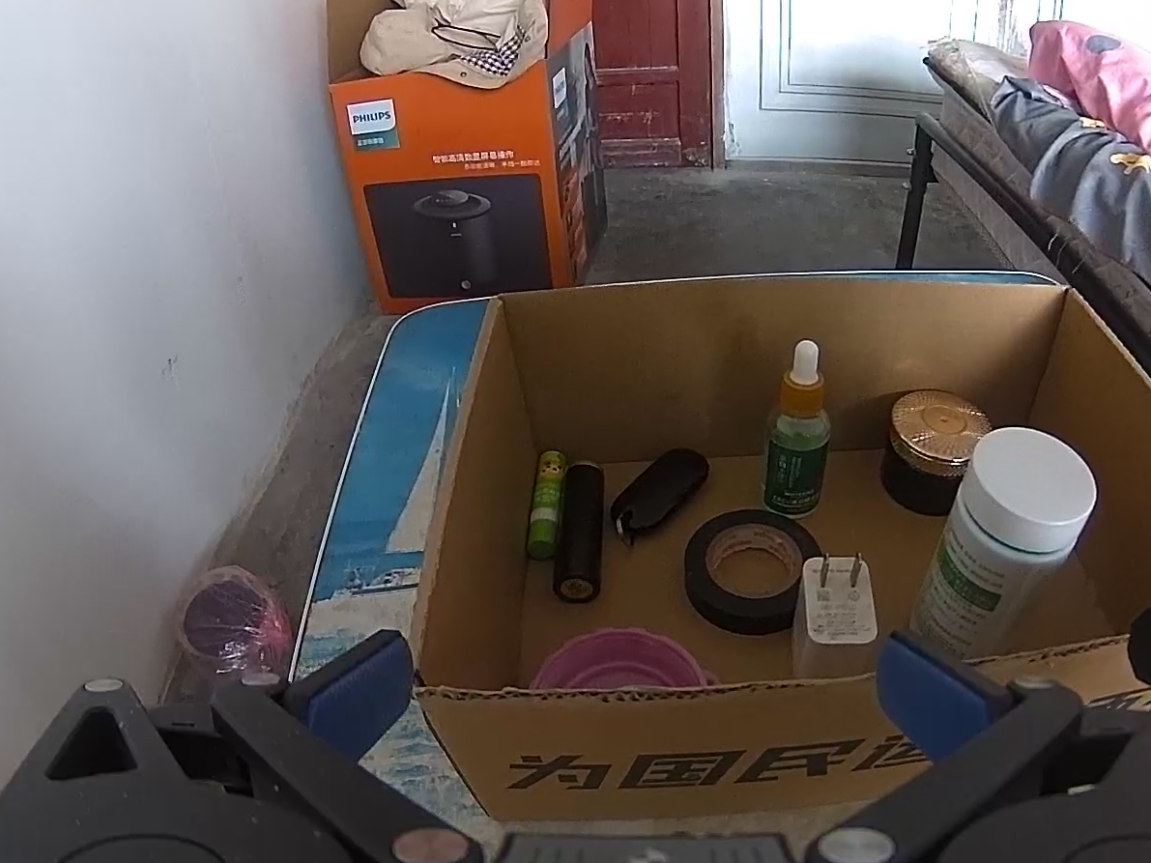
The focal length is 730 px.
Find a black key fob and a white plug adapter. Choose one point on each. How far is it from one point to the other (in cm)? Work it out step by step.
Black key fob: at (661, 492), depth ~ 38.0 cm
White plug adapter: at (835, 610), depth ~ 27.8 cm
Offset in the image plane ~ 8.0 cm
Depth offset = 38.0 - 27.8 = 10.2 cm
Straight-line distance = sqrt(offset in the image plane**2 + depth offset**2) = sqrt(8.0**2 + 10.2**2) = 13.0 cm
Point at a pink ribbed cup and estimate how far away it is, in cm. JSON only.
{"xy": [618, 666], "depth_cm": 29.9}
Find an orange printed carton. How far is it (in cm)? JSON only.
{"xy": [456, 187], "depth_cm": 125.1}
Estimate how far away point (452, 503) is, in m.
0.24
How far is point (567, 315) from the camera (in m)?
0.35
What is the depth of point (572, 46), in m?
1.24
